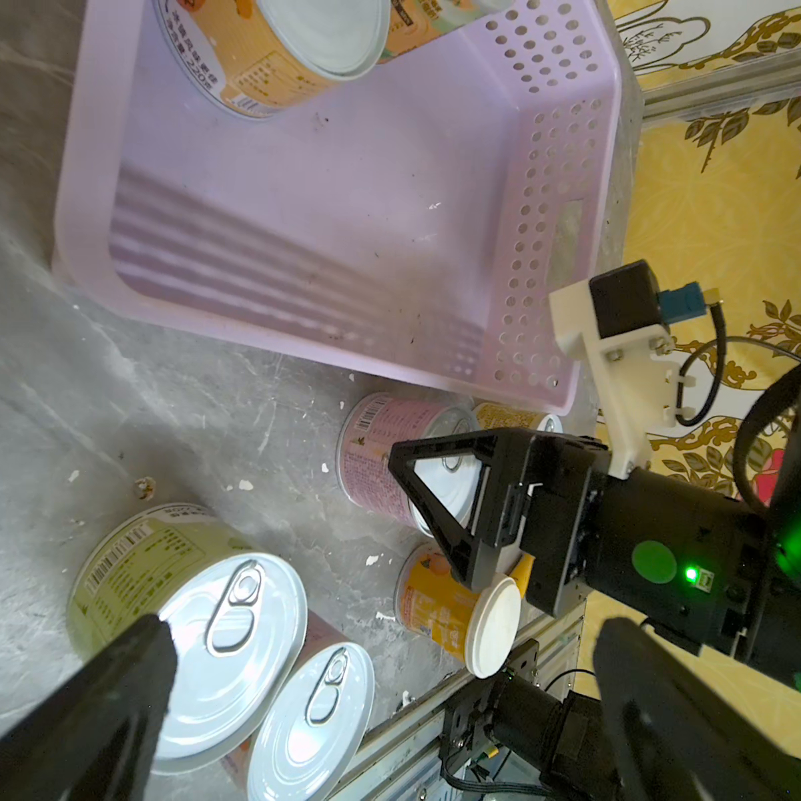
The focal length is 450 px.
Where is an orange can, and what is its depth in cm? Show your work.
Location: (470, 621)
Opposite edges: (398, 585), (514, 636)
Size in pixels = √((514 - 398)² + (636 - 585)²) = 127 px
Real size ≈ 9.1 cm
Depth = focal length · real size / size in pixels = 450 · 9.1 / 127 = 32.2 cm
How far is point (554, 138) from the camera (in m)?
0.38
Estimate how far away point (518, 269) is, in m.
0.38
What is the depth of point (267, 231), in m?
0.23
